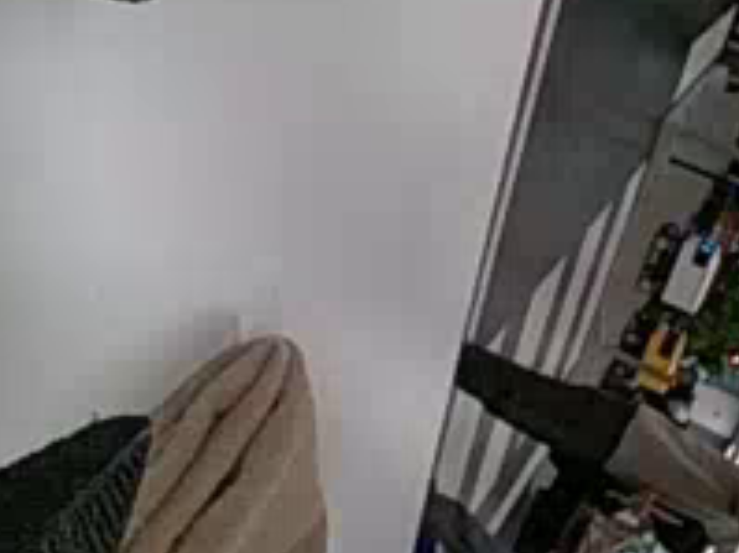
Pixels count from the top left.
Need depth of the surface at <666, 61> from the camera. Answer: 524.7 centimetres
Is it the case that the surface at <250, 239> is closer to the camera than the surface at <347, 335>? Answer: yes
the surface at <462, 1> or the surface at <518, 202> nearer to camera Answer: the surface at <462, 1>
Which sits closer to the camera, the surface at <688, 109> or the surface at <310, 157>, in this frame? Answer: the surface at <310, 157>
